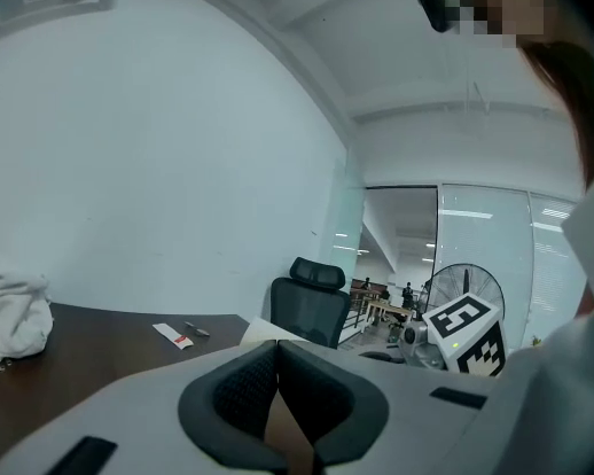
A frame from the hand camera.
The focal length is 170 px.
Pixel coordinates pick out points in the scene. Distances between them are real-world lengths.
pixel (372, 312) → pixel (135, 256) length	495.0cm.
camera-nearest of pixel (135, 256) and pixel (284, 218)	Pixel (135, 256).
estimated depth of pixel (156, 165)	54.7cm.
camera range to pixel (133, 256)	49.0cm.
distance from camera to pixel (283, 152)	113.8cm.
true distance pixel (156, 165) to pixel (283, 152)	80.4cm.
